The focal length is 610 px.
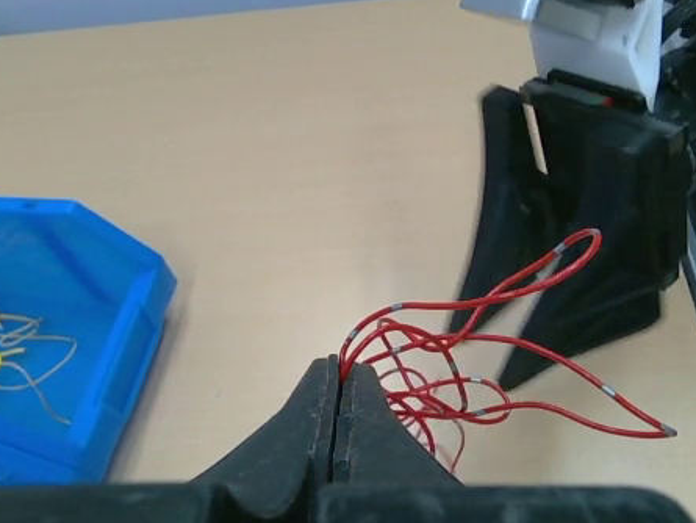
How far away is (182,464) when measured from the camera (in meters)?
0.397

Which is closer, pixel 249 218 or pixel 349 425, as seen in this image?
pixel 349 425

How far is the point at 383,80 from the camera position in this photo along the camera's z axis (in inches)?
23.74

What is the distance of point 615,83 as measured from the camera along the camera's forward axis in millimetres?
239

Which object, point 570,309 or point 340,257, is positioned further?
point 340,257

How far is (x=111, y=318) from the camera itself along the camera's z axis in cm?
47.1

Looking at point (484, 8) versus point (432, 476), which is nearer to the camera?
point (432, 476)

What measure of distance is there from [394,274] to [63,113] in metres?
0.399

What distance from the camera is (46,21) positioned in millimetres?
747

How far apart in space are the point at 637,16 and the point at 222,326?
33.7 cm

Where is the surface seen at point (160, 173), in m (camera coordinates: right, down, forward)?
(-0.170, -0.079, 0.566)

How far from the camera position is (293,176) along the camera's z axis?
542 millimetres

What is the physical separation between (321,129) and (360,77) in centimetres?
7.7

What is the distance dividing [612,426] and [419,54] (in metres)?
0.406

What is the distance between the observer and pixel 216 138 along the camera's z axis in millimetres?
584

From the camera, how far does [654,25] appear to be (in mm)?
225

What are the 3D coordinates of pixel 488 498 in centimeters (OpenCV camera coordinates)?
(0.8, 1.3, 3.3)

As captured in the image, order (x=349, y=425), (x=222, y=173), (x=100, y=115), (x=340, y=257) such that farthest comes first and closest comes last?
(x=100, y=115)
(x=222, y=173)
(x=340, y=257)
(x=349, y=425)

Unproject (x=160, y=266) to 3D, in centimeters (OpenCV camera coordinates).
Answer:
(-13.1, 0.4, 43.2)

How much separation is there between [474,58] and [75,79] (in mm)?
417

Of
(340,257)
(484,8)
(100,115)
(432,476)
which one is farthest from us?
(100,115)

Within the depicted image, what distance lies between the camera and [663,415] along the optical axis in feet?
1.215

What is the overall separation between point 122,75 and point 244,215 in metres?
0.258
